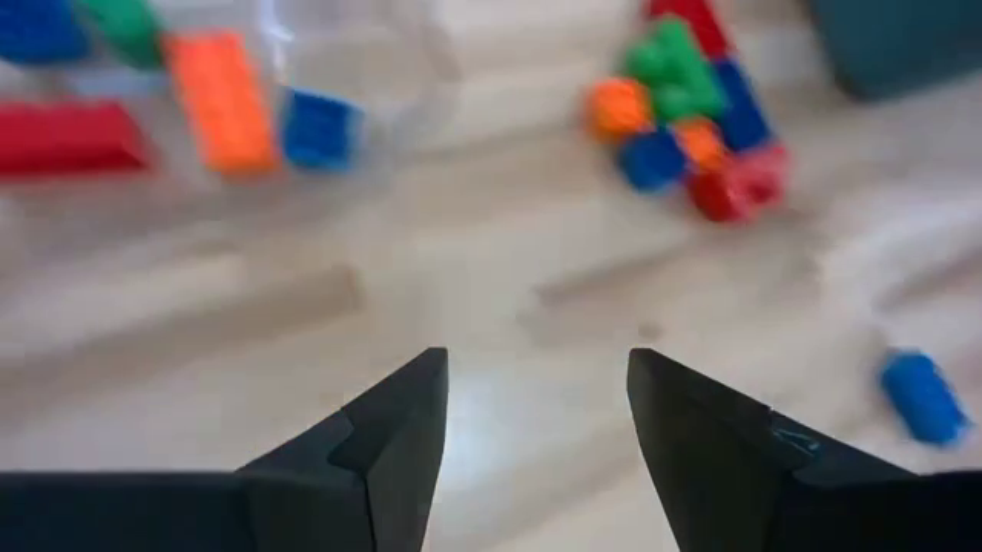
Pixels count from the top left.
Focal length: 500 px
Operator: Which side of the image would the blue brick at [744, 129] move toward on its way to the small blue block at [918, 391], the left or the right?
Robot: Right
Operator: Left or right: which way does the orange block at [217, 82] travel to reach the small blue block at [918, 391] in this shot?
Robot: Right
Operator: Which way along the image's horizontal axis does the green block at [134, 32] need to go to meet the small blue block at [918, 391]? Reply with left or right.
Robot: Right
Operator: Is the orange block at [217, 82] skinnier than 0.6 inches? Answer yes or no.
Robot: No
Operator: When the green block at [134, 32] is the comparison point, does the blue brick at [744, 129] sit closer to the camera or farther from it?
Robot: Farther
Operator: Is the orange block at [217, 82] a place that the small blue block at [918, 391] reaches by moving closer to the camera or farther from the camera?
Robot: Closer
